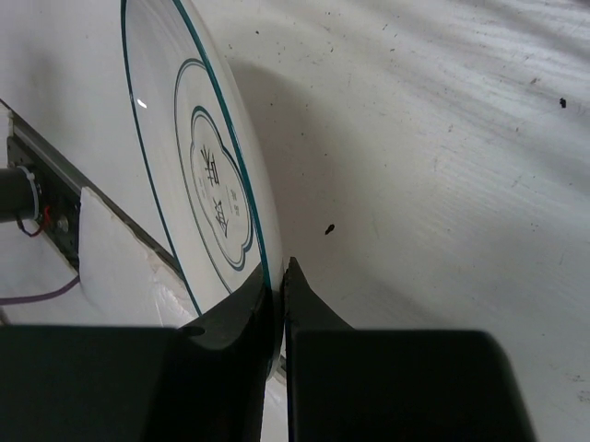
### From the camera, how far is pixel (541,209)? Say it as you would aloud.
Six inches

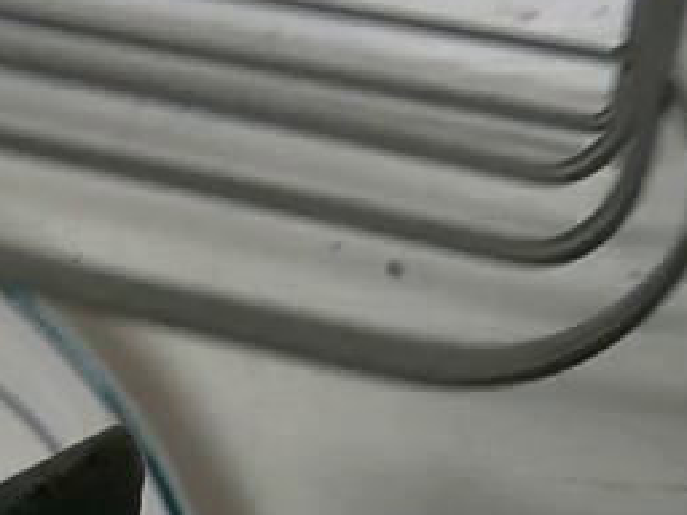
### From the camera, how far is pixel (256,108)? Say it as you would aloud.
Nine inches

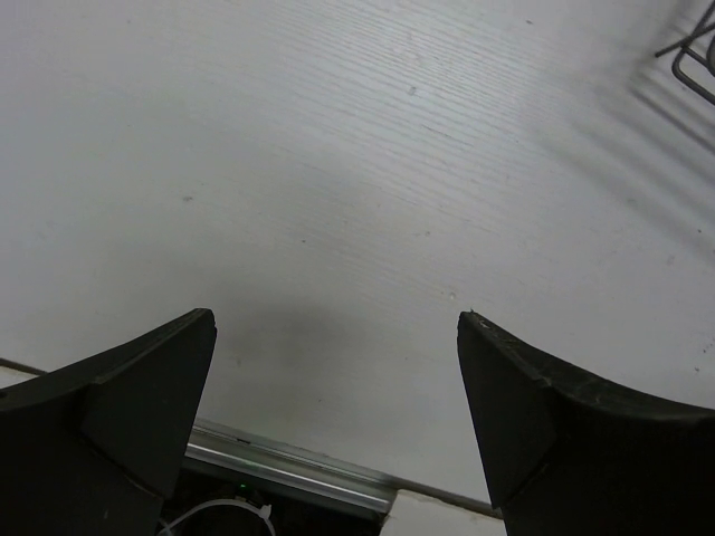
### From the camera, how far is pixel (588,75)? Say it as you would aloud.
Ten inches

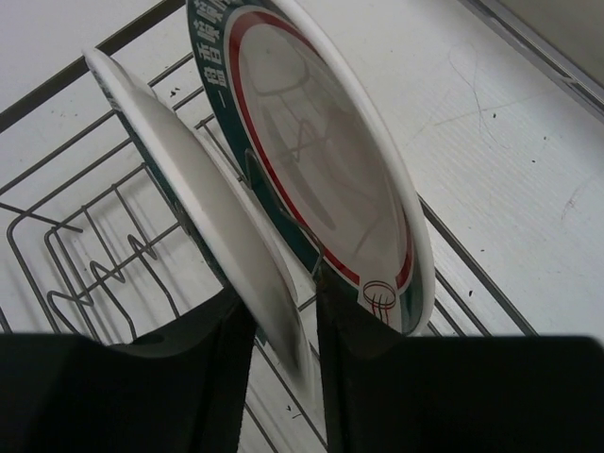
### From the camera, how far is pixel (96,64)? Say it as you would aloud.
Five inches

